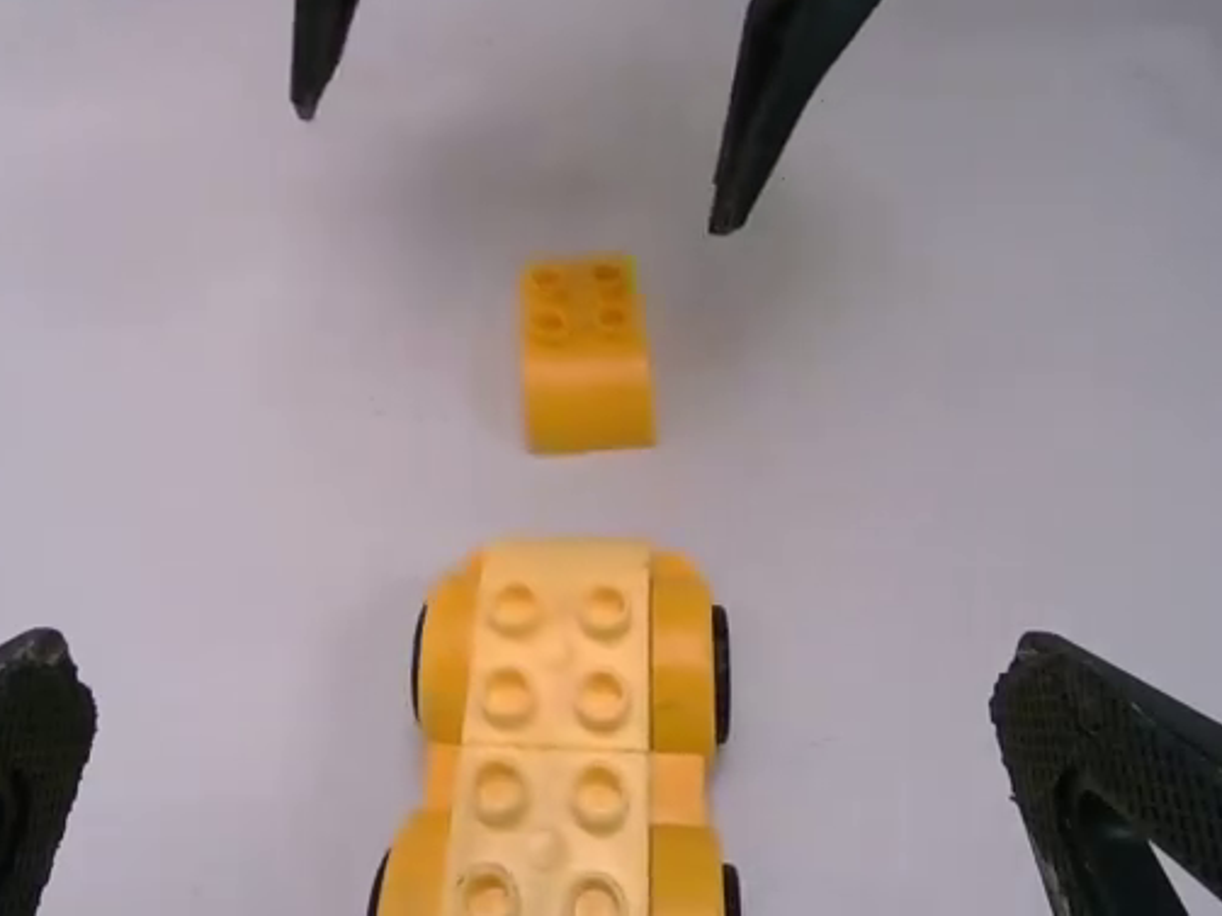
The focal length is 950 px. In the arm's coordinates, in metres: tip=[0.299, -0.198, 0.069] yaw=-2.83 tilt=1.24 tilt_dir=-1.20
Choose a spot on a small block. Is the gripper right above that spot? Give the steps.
Small block: pixel (589, 355)
Going straight down, the gripper lands at: (611, 876)
Error right in the image: about 0.000 m
Error up in the image: about 0.121 m
Image right, in the arm's axes = (cos(yaw), sin(yaw)) = (cos(-2.83), sin(-2.83)) = (-0.952, -0.307)
Image up, in the arm's axes = (-sin(yaw), cos(yaw)) = (0.307, -0.952)
Move = error right * image right + error up * image up = 0.000 * (-0.952, -0.307) + 0.121 * (0.307, -0.952) = (0.037, -0.115) m
New position = tip + move = (0.299, -0.198) + (0.037, -0.115) = (0.336, -0.313) m
Distance to move = sqrt(0.037^2 + (-0.115)^2) = 0.121 m
Lined up (within 0.02 m)? 0.121 >= 0.02, so no
